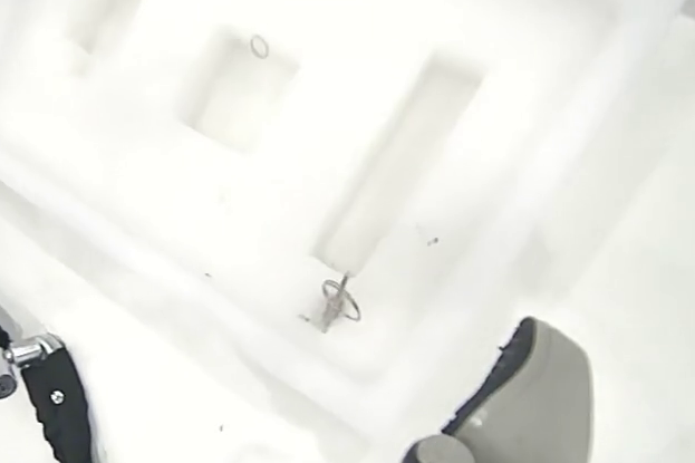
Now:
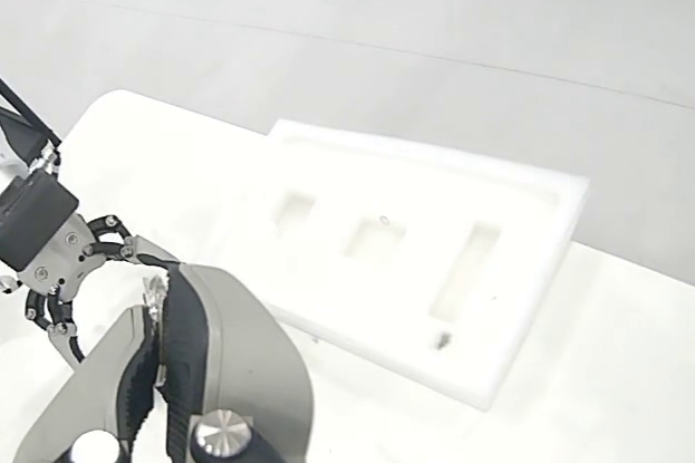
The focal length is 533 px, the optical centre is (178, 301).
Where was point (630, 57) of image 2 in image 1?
out of view
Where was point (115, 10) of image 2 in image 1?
out of view
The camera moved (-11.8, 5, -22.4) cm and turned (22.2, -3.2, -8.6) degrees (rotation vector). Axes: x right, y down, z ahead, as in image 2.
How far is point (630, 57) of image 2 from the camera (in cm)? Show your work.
In image 1: out of view, so can't triangulate
Estimated depth ≈ 107.8 cm
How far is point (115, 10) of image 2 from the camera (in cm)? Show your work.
In image 1: out of view, so can't triangulate
Estimated depth ≈ 216.6 cm
